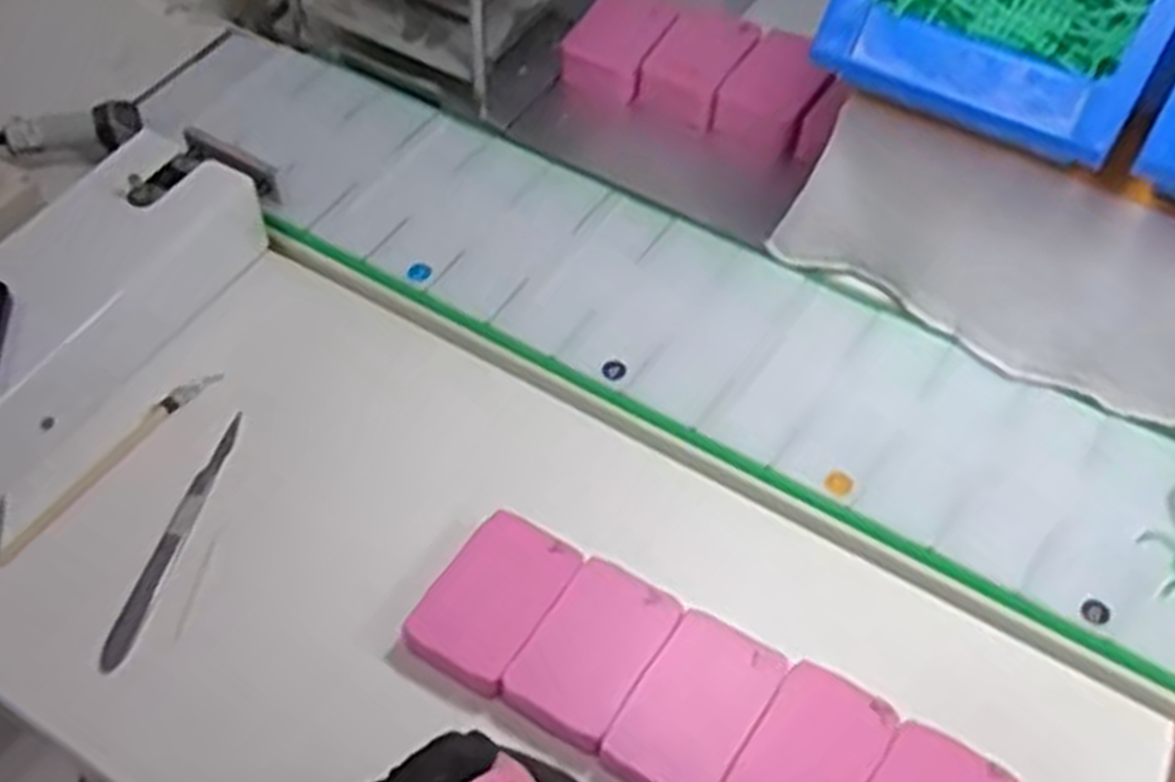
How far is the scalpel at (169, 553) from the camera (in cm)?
49.6
